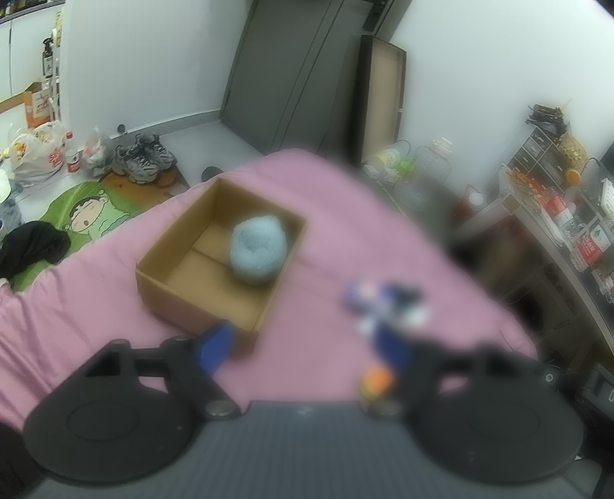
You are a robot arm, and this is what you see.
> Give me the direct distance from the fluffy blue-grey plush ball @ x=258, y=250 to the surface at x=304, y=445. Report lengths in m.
Around 0.34 metres
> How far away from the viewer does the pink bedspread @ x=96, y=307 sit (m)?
Around 0.31 metres
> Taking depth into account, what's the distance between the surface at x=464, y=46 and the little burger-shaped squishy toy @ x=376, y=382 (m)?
Around 1.09 metres
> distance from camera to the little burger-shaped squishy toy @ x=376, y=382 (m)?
Around 0.35 metres
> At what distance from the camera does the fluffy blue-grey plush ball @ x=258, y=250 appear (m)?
Around 0.38 metres
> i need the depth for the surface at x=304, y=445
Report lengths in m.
Around 0.05 metres
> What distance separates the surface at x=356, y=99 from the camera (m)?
Around 0.72 metres
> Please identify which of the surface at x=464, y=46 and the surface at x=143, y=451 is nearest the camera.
The surface at x=143, y=451
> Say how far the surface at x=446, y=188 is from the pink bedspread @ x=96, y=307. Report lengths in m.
Around 1.14 metres
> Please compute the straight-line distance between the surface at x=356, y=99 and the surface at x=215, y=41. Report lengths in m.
Around 0.96 metres
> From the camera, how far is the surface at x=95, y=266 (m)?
Around 0.34 metres
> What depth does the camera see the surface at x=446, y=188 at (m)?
Around 1.00 metres
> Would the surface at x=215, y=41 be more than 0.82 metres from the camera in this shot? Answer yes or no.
Yes
